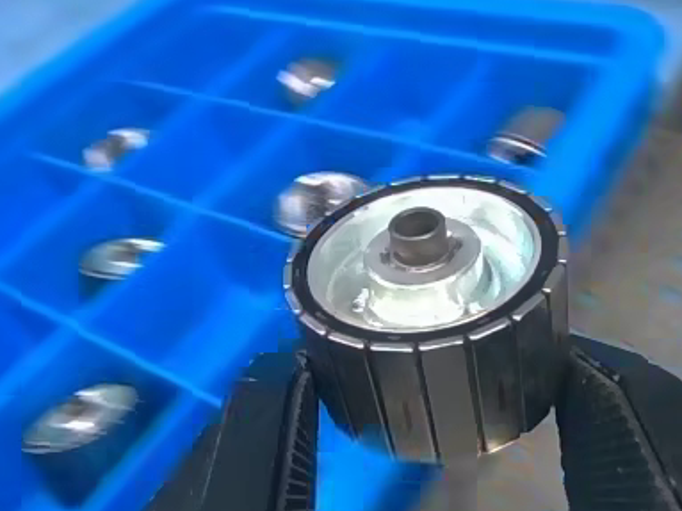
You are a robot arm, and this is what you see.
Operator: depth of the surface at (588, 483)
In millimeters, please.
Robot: Approx. 82 mm.
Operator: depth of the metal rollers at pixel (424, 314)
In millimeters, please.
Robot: Approx. 84 mm.
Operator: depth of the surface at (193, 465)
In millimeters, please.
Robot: Approx. 70 mm.
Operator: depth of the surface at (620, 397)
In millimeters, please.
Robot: Approx. 76 mm.
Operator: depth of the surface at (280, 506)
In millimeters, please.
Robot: Approx. 65 mm.
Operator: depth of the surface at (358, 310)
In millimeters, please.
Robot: Approx. 87 mm.
